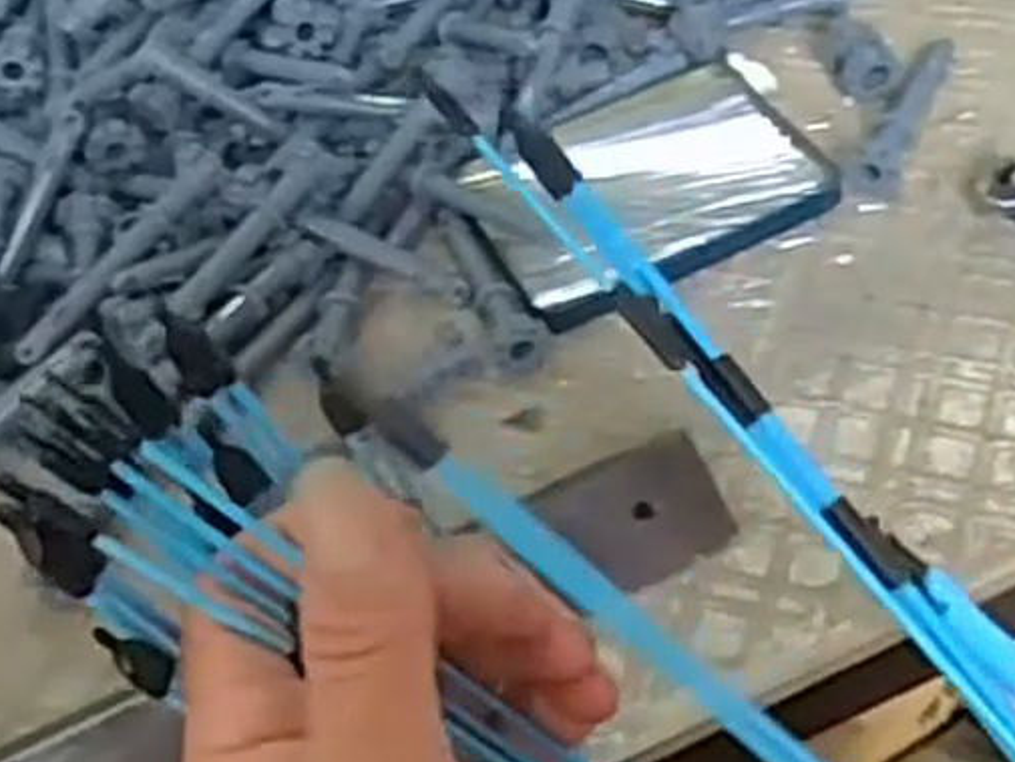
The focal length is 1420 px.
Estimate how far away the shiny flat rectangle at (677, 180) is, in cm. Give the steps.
Edges: (492, 259), (789, 122)
Real span ~ 12.6 cm
Span in the image = sqrt((789 - 492)**2 + (259 - 122)**2) = 327 px
Depth = focal length * real span / span in the image = 1420 * 12.6 / 327 = 54.7 cm
